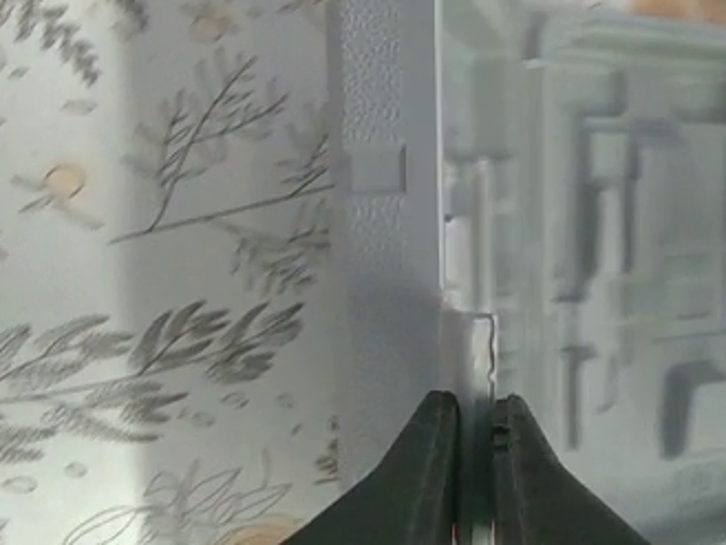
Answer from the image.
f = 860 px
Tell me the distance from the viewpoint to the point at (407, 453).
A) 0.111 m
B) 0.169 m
A
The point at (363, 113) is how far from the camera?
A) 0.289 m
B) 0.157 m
B
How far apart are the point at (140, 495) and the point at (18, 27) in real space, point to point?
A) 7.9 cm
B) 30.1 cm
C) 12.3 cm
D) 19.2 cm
C
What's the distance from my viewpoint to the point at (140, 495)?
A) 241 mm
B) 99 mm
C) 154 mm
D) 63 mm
A
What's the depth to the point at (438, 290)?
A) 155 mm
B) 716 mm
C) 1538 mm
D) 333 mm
A
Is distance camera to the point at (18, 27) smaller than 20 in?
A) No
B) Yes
B
